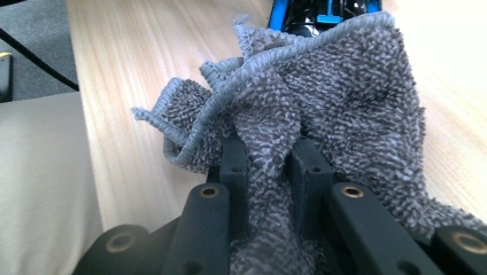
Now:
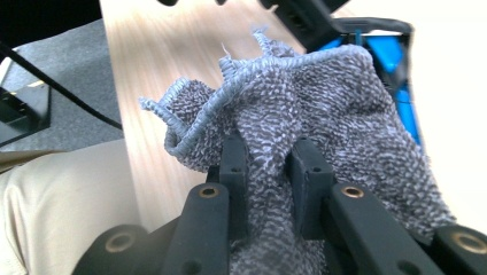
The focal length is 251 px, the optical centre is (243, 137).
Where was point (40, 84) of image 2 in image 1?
[1, 56]
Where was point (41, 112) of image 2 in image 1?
[2, 88]
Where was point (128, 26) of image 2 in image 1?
out of view
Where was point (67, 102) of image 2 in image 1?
[31, 77]
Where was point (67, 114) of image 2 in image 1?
[31, 90]
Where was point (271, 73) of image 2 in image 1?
moved
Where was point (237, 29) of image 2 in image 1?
out of view
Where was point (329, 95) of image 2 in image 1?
moved
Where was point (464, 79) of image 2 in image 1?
[436, 15]
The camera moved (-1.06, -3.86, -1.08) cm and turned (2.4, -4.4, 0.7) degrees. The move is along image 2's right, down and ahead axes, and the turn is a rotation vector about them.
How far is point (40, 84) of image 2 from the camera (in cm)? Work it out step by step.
Same point in image 1: (1, 56)
Lens distortion: small
Without the rotation = (1, 56) rotated by (-2.4, 4.4, -0.7) degrees = (37, 75)
Disparity in y = 75 - 84 = -9 px, too small to triangulate
Estimated depth ≈ 128.9 cm
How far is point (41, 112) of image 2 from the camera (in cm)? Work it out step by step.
Same point in image 1: (2, 88)
Lens distortion: small
Without the rotation = (2, 88) rotated by (-2.4, 4.4, -0.7) degrees = (38, 104)
Disparity in y = 104 - 112 = -8 px, too small to triangulate
Estimated depth ≈ 116.8 cm
